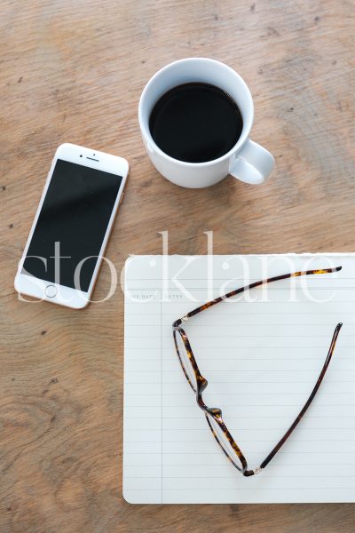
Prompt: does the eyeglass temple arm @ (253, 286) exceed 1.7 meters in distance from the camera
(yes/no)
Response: No.

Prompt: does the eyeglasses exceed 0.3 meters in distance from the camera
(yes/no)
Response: Yes.

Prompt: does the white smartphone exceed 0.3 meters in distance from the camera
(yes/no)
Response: Yes.

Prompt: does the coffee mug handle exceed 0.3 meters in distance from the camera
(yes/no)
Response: Yes.

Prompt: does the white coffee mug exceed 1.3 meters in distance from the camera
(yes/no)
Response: No.

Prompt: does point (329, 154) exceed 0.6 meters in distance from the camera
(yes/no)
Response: Yes.

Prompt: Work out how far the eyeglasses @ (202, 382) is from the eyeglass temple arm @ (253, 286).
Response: Around 0.093 meters, point to point.

